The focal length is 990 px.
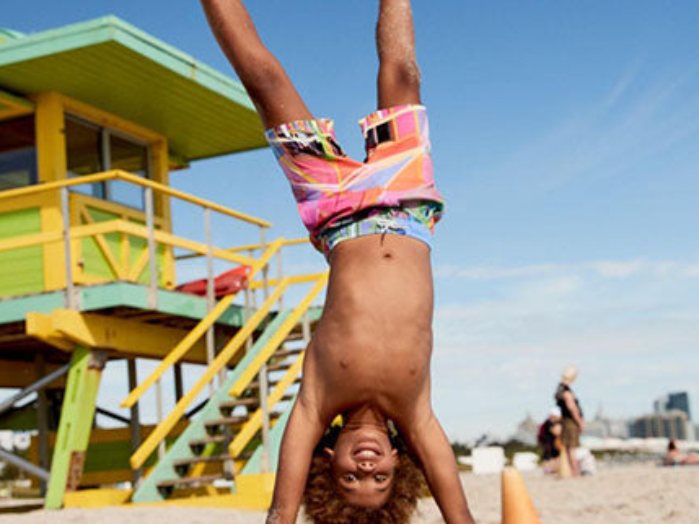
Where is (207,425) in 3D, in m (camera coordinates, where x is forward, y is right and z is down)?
(10.31, -1.48, 1.71)

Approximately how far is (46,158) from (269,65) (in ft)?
25.0

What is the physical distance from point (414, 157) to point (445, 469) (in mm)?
1323

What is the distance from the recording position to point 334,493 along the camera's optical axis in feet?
13.7

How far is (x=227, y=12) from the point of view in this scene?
175 inches

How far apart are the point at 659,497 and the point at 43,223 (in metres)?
7.25

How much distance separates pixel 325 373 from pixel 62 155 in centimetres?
820

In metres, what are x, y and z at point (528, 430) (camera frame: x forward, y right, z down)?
(36.58, 6.59, 6.20)

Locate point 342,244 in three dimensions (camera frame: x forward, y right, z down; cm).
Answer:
(418, -3, -7)

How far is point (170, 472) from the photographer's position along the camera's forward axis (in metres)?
9.66

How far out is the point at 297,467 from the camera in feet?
13.0

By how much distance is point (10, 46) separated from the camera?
1059 centimetres

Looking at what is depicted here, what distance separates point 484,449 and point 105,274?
1064 cm

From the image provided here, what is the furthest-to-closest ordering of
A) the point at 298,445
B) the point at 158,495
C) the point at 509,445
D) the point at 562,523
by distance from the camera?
1. the point at 509,445
2. the point at 158,495
3. the point at 562,523
4. the point at 298,445

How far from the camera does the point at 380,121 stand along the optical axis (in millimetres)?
4350

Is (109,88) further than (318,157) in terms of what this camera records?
Yes

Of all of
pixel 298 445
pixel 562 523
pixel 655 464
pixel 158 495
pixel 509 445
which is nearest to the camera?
pixel 298 445

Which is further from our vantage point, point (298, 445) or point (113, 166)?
point (113, 166)

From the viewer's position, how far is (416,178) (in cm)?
423

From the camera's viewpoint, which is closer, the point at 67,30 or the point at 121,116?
the point at 67,30

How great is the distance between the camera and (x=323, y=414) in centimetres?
404

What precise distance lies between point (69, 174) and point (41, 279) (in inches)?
67.2

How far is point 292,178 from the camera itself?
434cm
